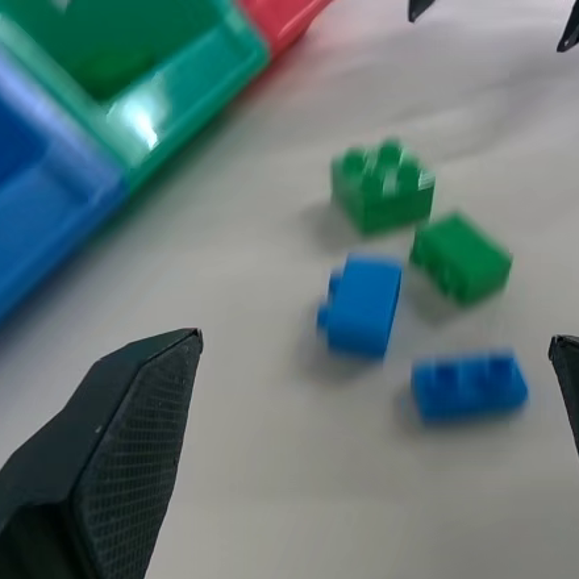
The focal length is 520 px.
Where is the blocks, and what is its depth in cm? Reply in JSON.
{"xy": [361, 304], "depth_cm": 17.2}
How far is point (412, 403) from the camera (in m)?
0.15
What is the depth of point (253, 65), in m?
0.27
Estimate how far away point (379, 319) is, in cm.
16.7
